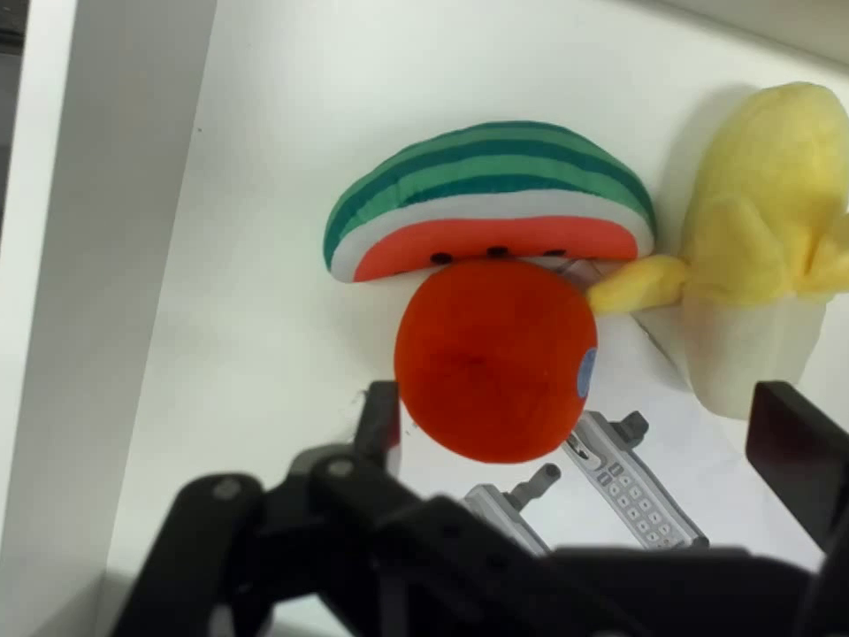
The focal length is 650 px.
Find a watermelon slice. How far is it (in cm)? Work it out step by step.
Position in the image: (508, 188)
Edge pixels: (333, 209), (641, 184)
Apparent size = sqrt((641 - 333)^2 + (209 - 184)^2) = 309 px
Actual size ≈ 11.9 cm
Depth = focal length * actual size / apparent size = 650 * 11.9 / 309 = 25.0 cm
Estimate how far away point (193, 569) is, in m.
0.090
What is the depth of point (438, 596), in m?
0.087
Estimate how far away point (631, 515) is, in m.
0.320
